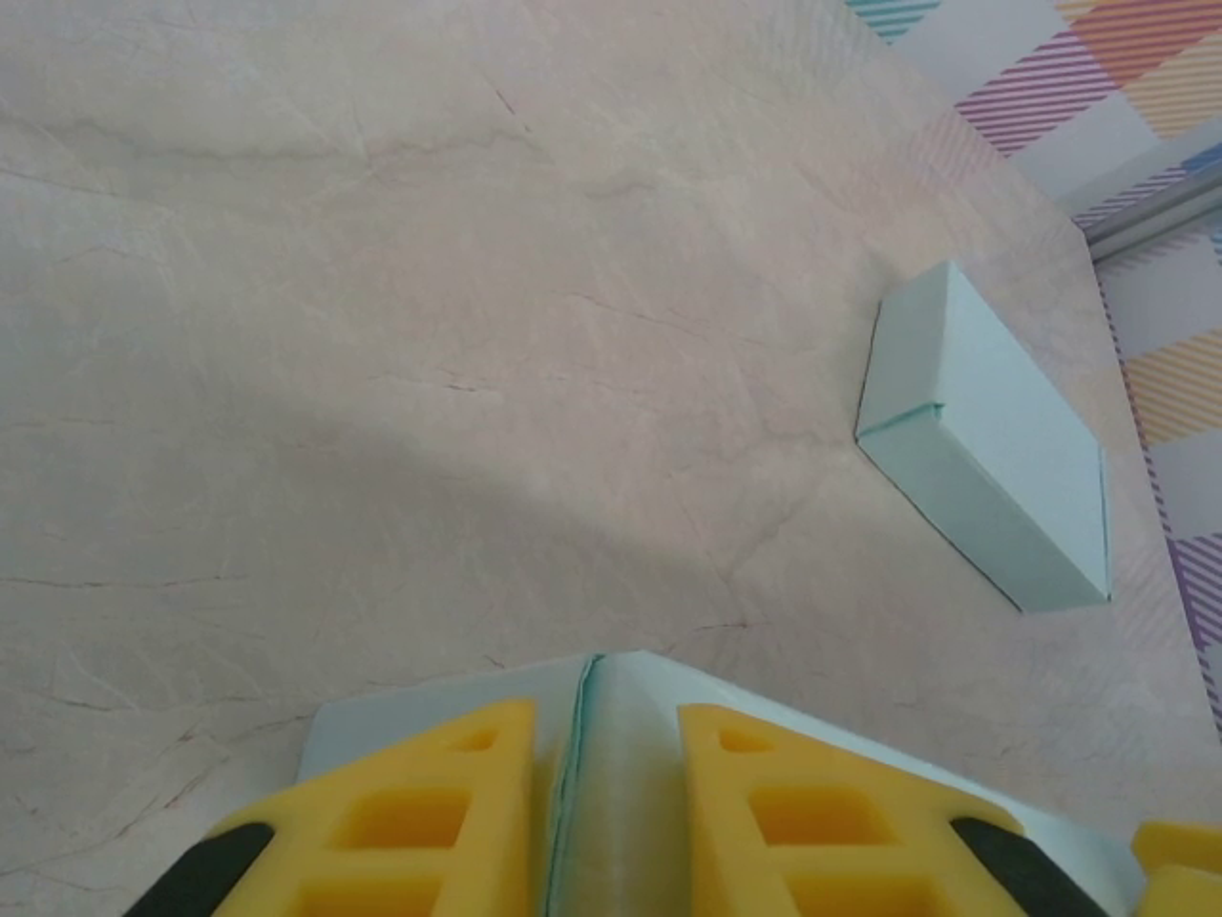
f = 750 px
Q1. What's the biggest dimension of the paper box at <965, 425>, in m?
A1. About 0.172 m.

